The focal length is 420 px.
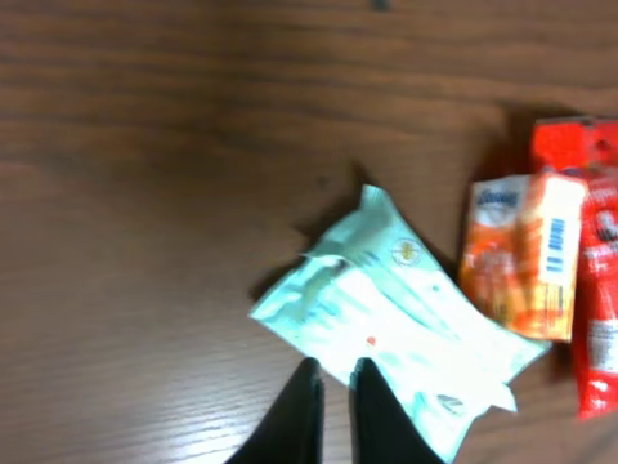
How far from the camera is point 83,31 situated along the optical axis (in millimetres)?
192

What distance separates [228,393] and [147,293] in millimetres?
60

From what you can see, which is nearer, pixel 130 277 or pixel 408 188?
pixel 130 277

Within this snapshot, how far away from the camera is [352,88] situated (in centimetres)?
21.6

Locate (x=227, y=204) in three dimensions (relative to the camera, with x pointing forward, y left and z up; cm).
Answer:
(20.2, 3.9, 1.3)

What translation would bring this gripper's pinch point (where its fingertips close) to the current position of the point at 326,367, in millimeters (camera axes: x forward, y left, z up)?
(96, -4, -28)

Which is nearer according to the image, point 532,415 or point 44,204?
point 44,204

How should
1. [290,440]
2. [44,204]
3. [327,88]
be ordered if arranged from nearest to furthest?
[290,440]
[44,204]
[327,88]

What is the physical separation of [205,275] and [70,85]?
0.10 meters

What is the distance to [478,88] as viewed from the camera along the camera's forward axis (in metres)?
0.23

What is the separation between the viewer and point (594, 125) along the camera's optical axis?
224 mm

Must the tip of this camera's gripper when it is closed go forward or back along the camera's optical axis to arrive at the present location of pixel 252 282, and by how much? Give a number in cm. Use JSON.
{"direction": "forward", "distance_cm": 10.8}

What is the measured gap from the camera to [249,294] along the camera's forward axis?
0.664 ft

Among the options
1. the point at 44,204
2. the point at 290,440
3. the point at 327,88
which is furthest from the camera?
the point at 327,88

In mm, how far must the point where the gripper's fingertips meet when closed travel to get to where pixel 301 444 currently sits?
29

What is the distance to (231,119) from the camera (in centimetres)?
20.3

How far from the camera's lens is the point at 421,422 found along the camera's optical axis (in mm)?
199

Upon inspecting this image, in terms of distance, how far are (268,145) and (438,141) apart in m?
0.09

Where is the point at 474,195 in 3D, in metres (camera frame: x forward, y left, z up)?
(0.213, -0.086, 0.019)

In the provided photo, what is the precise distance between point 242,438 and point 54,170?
0.487 ft

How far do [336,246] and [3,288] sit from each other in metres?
0.14

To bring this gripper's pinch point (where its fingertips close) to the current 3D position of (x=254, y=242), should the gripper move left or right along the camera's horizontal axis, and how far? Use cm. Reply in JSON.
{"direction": "left", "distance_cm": 3.1}

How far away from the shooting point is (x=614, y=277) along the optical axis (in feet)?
0.65

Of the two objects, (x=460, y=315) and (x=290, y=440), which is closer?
(x=290, y=440)

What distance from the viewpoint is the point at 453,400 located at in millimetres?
199

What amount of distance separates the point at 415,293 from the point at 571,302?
7.0 centimetres

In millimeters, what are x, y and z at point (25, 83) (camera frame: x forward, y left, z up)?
(187, 123, 64)
